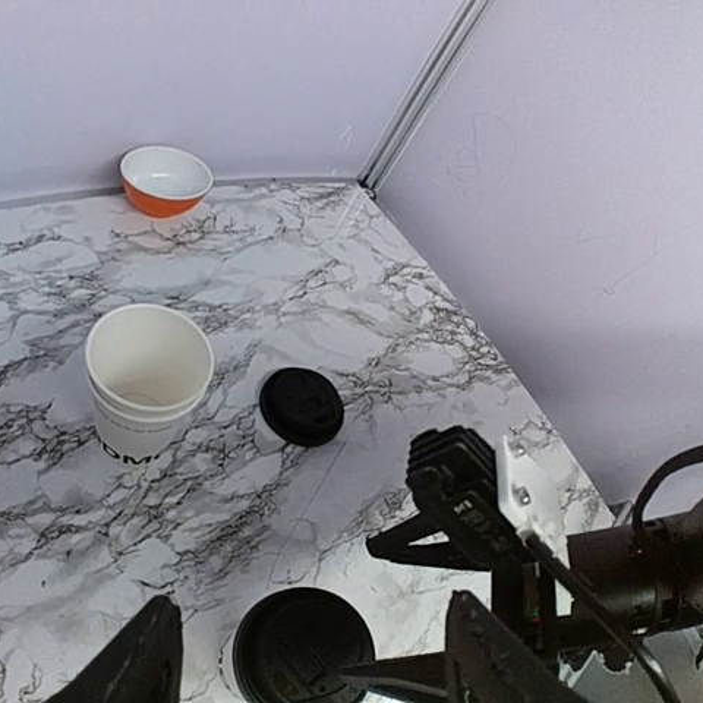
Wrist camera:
Prompt: If this photo were printed on thin paper and viewed from the printed side, on which side would the cup be: right or left?
Response: left

Prompt: To avoid crossing, the arm entering from the image's right edge should take which object, the cup or the black lid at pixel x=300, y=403?
Response: the black lid

